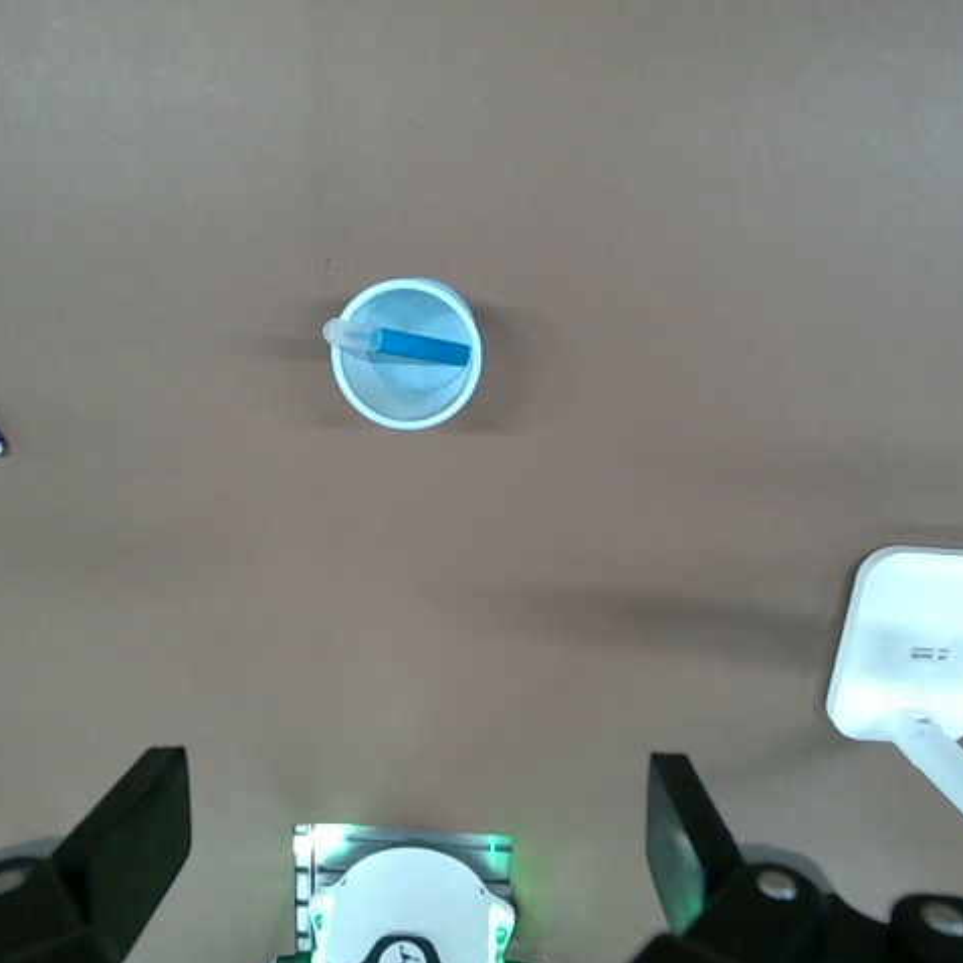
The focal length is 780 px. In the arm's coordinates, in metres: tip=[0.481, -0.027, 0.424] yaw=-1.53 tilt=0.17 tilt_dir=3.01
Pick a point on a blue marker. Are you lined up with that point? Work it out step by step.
Blue marker: at (412, 346)
Where the gripper would land: (472, 402)
Gap right in the picture ≈ -0.037 m
Gap up in the picture ≈ 0.049 m
Picture right, in the arm's axes = (cos(yaw), sin(yaw)) = (cos(-1.53), sin(-1.53)) = (0.041, -0.999)
Picture up, in the arm's axes = (-sin(yaw), cos(yaw)) = (0.999, 0.041)
Move = gap right × picture right + gap up × picture up = -0.037 × (0.041, -0.999) + 0.049 × (0.999, 0.041) = (0.047, 0.039) m
Target = tip + move = (0.481, -0.027) + (0.047, 0.039) = (0.528, 0.012) m
Distance to move = √(0.047² + 0.039²) = 0.061 m
Lined up (within 0.02 m)? 0.061 ≥ 0.02, so no
